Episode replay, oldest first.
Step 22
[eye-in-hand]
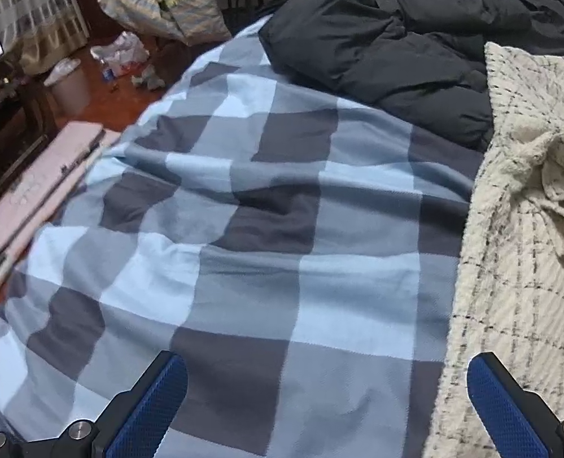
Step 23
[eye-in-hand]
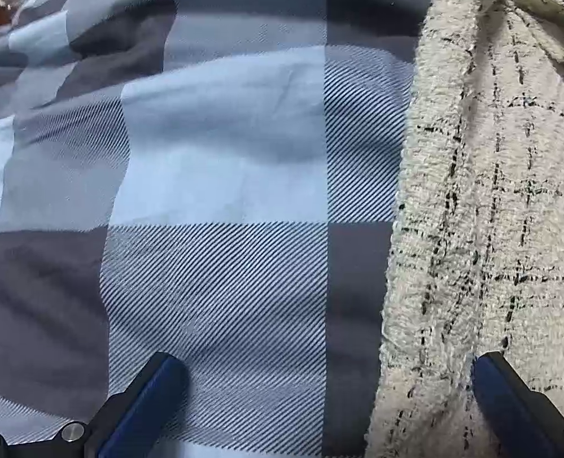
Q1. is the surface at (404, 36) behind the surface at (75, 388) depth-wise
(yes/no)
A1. Yes

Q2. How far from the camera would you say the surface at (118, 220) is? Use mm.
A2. It's 118 millimeters away.

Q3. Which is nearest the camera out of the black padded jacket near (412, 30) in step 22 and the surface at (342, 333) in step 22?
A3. the surface at (342, 333) in step 22

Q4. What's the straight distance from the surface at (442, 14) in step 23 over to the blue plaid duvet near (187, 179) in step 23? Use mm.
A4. Around 116 millimeters.

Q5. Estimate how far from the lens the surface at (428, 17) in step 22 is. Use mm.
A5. It's about 381 millimeters away.

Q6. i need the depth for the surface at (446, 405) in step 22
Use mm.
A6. Roughly 153 millimeters from the viewpoint.

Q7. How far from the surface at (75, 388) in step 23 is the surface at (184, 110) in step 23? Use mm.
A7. About 110 millimeters apart.

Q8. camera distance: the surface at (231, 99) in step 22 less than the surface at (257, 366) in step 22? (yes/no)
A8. No

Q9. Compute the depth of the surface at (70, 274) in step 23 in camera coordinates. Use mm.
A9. Its depth is about 111 millimeters.

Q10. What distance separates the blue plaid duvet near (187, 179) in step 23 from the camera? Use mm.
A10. It's about 122 millimeters away.

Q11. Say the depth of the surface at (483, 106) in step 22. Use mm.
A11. 290 millimeters or so.

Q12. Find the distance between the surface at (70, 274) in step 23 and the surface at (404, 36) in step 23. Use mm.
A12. Just about 179 millimeters.

